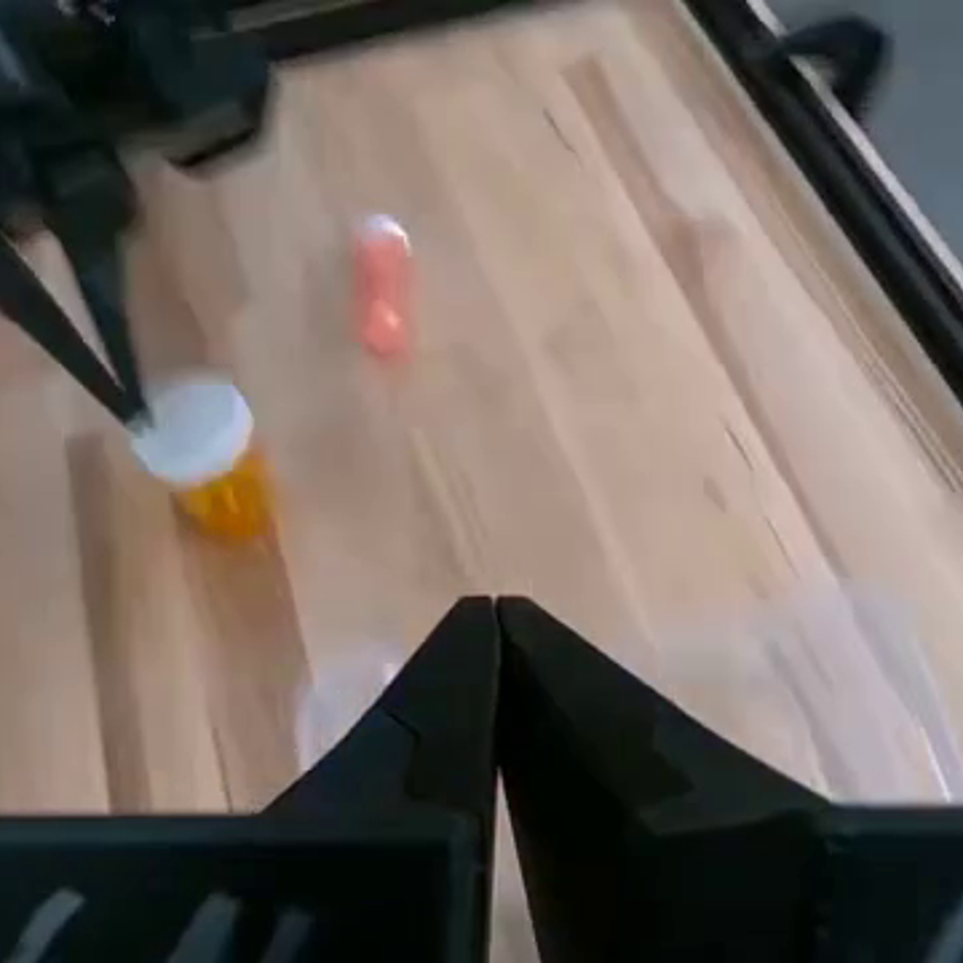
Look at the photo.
- the white cap at pixel column 193, row 440 grasp width: 4.3 cm
- viewer distance to the white cap at pixel column 193, row 440: 32.0 cm
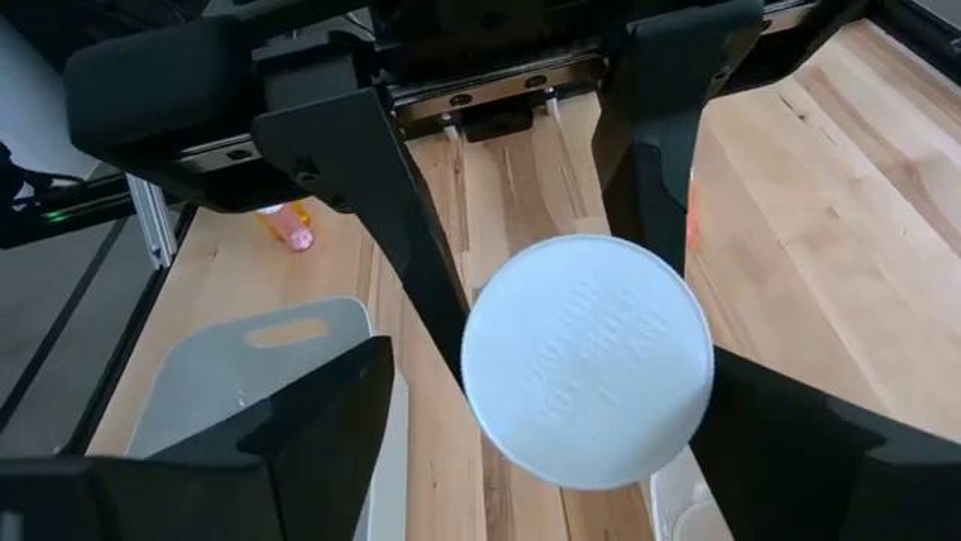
- viewer distance to the white cap at pixel column 589, row 350: 8.5 cm
